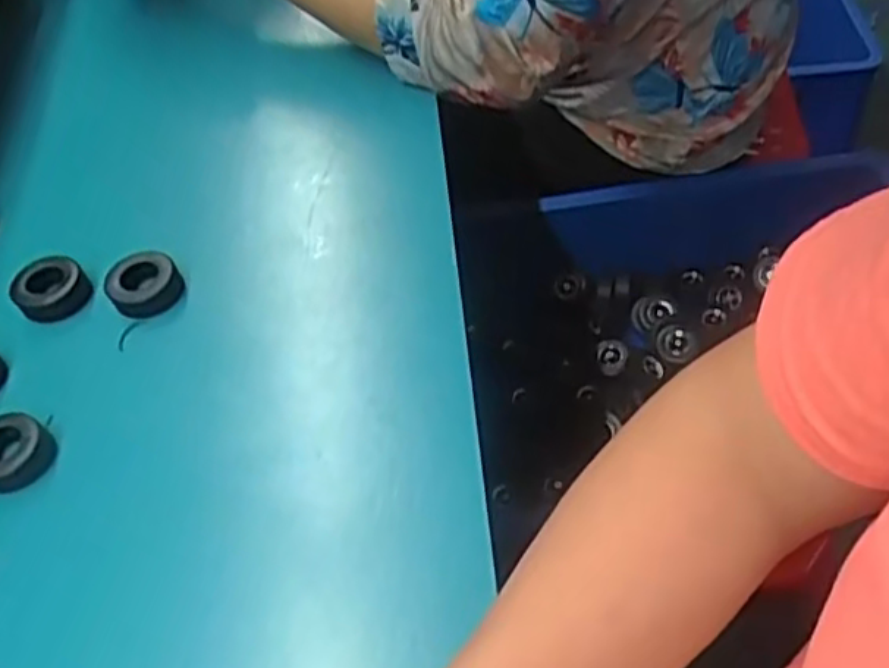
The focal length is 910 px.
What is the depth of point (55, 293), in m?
0.51
